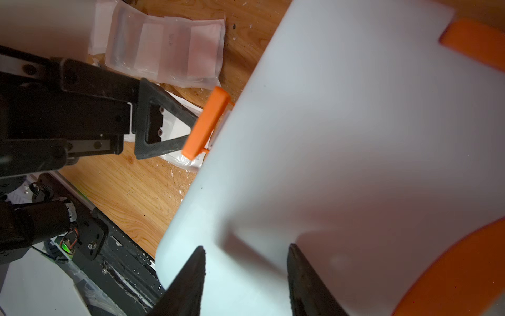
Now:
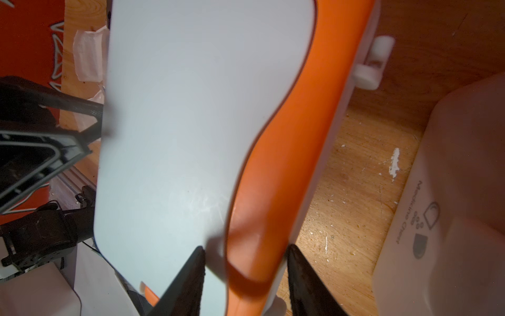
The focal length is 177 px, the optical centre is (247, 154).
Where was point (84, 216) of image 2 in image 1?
[44, 212]
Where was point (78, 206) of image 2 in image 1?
[28, 197]
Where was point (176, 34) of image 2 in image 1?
[324, 55]
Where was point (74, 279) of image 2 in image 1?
[0, 289]
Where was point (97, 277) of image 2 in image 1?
[41, 288]
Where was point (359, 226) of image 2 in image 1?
hidden
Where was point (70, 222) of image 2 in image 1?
[25, 219]
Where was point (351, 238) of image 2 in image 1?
hidden
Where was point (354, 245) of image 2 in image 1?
hidden
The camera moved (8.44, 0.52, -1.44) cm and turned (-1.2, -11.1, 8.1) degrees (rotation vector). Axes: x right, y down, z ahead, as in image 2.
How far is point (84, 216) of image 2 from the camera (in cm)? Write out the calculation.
Same point in image 1: (44, 212)
Lens distortion: small
Corrected for the turn = (44, 212) rotated by (1.2, 11.1, -8.1) degrees = (118, 220)
Shift in x = 118 - 84 = 34 px
Pixels from centre = 118 - 247 = -129 px
Depth = (focal length * move right - pixels from centre * move ahead) / shift = (177 * 8.44 - (-129) * (-1.44)) / 34 = (1493.88 - 185.76) / 34 = 1308.12 / 34 = 38.5 cm
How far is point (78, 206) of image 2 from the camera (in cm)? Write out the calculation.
Same point in image 1: (28, 197)
Lens distortion: small
Corrected for the turn = (28, 197) rotated by (1.2, 11.1, -8.1) degrees = (105, 209)
Shift in x = 105 - 78 = 27 px
Pixels from centre = 105 - 247 = -142 px
Depth = (focal length * move right - pixels from centre * move ahead) / shift = (177 * 8.44 - (-142) * (-1.44)) / 27 = (1493.88 - 204.48) / 27 = 1289.4 / 27 = 47.8 cm
